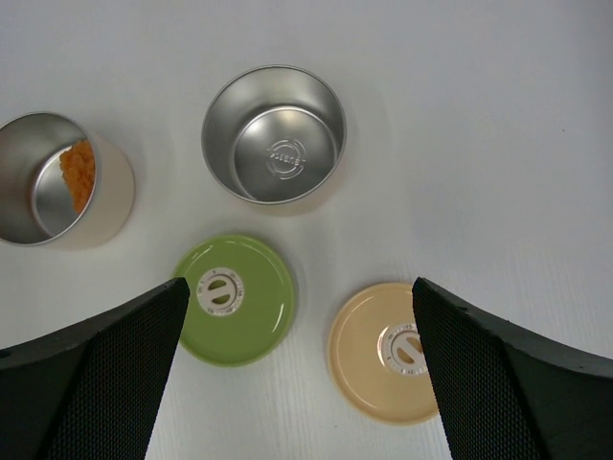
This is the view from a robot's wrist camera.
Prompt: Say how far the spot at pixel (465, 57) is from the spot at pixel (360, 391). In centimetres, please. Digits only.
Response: 32

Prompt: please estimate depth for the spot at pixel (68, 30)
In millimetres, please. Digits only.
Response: 398

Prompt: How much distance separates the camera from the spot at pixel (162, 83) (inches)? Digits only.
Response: 15

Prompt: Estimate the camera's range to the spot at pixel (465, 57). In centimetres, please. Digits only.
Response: 35

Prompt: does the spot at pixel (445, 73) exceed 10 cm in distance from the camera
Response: yes

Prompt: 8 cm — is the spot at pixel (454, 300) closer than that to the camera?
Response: no

